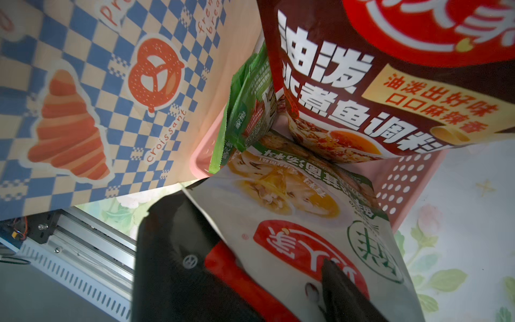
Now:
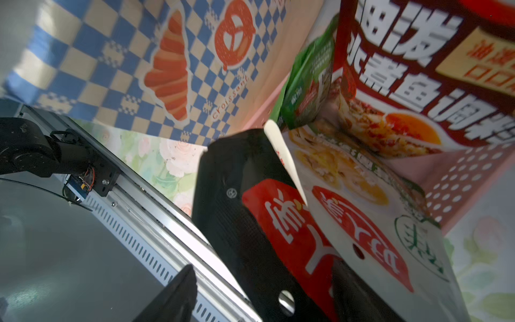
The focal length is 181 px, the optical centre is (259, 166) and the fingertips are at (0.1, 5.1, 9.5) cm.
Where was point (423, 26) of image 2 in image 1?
[342, 61]
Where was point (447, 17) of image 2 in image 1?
[361, 54]
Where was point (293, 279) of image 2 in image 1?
out of view
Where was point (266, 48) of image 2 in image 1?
[202, 78]
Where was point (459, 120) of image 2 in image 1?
[390, 135]
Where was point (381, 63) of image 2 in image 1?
[314, 90]
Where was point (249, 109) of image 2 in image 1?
[195, 138]
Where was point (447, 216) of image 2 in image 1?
[399, 208]
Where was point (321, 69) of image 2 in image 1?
[263, 88]
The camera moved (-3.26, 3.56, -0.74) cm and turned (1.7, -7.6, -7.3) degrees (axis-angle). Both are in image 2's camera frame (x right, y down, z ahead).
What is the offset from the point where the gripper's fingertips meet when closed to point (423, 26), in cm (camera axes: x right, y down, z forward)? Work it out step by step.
Same point in image 1: (342, 61)
Lens distortion: small
Corrected for the turn = (342, 61) rotated by (-1.7, 7.6, 7.3) degrees = (385, 74)
Shift in y = 74 − 26 = 48 px
Pixels from centre = 74 − 166 = -92 px
Depth = (focal length × move down − pixels from centre × move ahead) / shift = (181 × 3.56 − (-92) × (-0.74)) / 48 = (644.36 − 68.08) / 48 = 576.28 / 48 = 12.0 cm
Right of the camera ≈ 10.9 cm
Down from the camera ≈ -8.7 cm
From the fingertips = (right, down, depth) − fingertips = (10.9, -8.7, 12.0) − (0.1, 5.1, 9.5) = (10.8, -13.8, 2.5) cm
Would the fingertips close on that exact spot? no
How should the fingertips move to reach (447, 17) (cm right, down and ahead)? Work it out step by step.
Same point in image 1: (361, 54)
Lens distortion: small
Corrected for the turn = (361, 54) rotated by (-1.7, 7.6, 7.3) degrees = (408, 67)
Shift in y = 67 − 17 = 50 px
Pixels from centre = 67 − 166 = -99 px
Depth = (focal length × move down − pixels from centre × move ahead) / shift = (181 × 3.56 − (-99) × (-0.74)) / 50 = (644.36 − 73.26) / 50 = 571.1 / 50 = 11.4 cm
Right of the camera ≈ 11.9 cm
Down from the camera ≈ -8.8 cm
From the fingertips = (right, down, depth) − fingertips = (11.9, -8.8, 11.4) − (0.1, 5.1, 9.5) = (11.8, -13.9, 1.9) cm
Would the fingertips close on that exact spot? no
